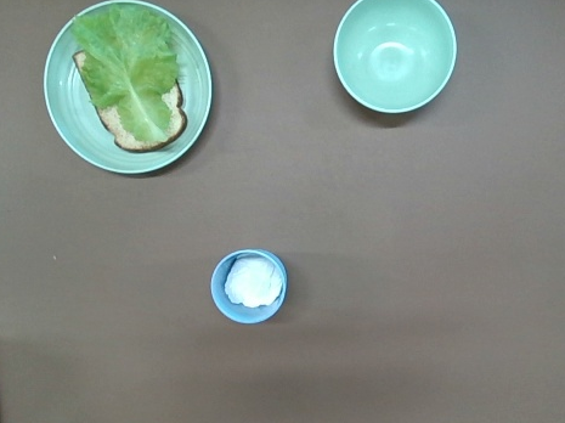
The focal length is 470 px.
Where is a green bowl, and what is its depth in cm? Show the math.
Location: (395, 39)
Edge pixels: (334, 49), (456, 49)
Apparent size = 456 − 334 = 122 px
Real size ≈ 13.5 cm
Depth = focal length × real size / apparent size = 470 × 13.5 / 122 = 52.0 cm
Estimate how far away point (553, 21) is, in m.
0.561
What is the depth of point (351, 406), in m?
0.616
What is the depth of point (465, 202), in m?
0.586
